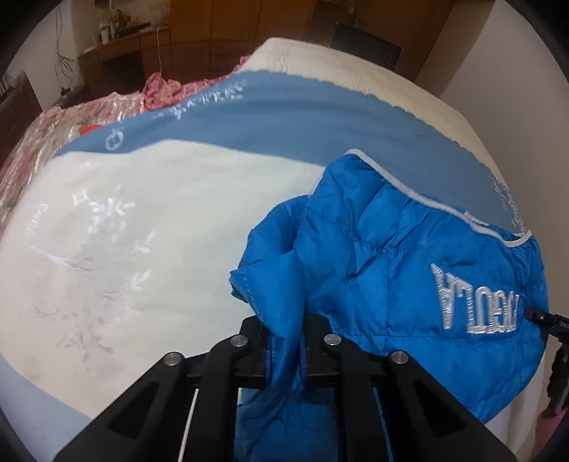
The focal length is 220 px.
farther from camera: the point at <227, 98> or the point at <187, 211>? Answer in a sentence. The point at <227, 98> is deeper.
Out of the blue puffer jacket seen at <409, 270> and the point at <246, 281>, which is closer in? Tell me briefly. The point at <246, 281>, it seems.
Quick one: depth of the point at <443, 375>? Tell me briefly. Looks like 12.0cm.
